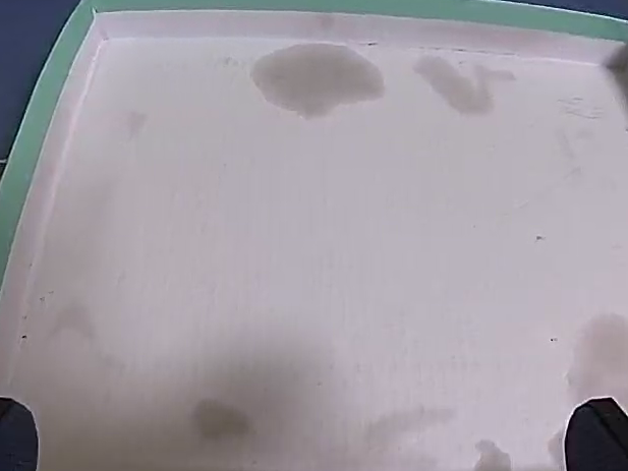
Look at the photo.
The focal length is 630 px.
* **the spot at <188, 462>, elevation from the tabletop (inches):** 0
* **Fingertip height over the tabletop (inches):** 3
